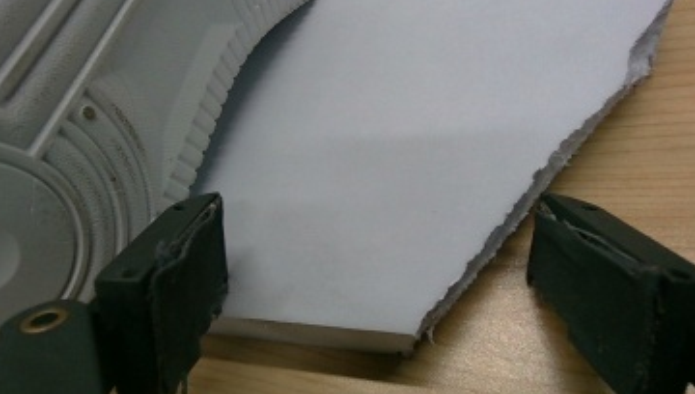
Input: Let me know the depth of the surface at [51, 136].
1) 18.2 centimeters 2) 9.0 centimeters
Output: 2)
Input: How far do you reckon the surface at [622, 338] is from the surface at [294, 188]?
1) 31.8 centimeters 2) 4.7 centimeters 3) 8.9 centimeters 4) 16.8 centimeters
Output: 3)
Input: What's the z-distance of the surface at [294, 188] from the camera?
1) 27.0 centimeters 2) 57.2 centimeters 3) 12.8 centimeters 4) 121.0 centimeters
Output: 3)
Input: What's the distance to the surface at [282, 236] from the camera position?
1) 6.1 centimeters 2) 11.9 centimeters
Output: 2)
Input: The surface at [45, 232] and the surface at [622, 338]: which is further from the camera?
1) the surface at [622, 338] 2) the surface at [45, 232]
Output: 2)
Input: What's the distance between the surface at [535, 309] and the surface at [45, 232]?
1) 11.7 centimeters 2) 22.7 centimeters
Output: 1)
